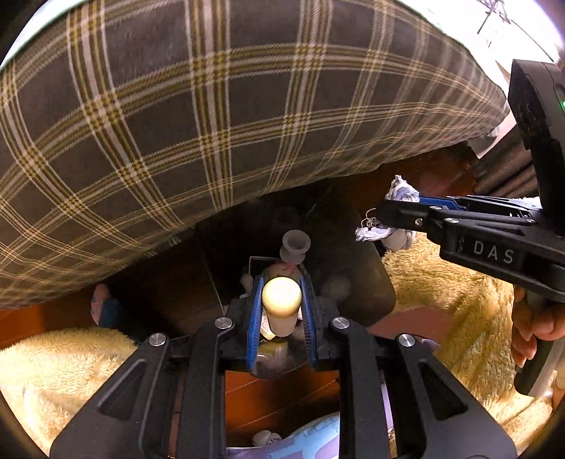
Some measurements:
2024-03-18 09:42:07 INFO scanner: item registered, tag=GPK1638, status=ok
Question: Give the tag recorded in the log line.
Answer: The tag is GPK1638.

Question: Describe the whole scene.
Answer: A gripper with blue fingers points down over a dark container on a brown wooden-looking surface, with a cream-topped cylinder between its fingers. On the right, a second black gripper has a crumpled pale cloth at its tip. Dark plaid fabric fills the top of the view, and fuzzy yellow fabric shows on both sides.

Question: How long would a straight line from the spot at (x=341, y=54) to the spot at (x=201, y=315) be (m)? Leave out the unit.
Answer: 0.415

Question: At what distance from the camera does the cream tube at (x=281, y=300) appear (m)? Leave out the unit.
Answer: 0.101

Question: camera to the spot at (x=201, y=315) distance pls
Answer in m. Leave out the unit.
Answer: 0.360

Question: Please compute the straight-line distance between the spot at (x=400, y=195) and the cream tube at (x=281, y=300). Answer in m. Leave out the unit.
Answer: 0.109

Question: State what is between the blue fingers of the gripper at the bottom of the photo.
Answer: A small cylindrical object with a rounded cream-coloured top is between the blue fingers.

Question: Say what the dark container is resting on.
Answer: The dark container is on a brown wooden-looking surface.

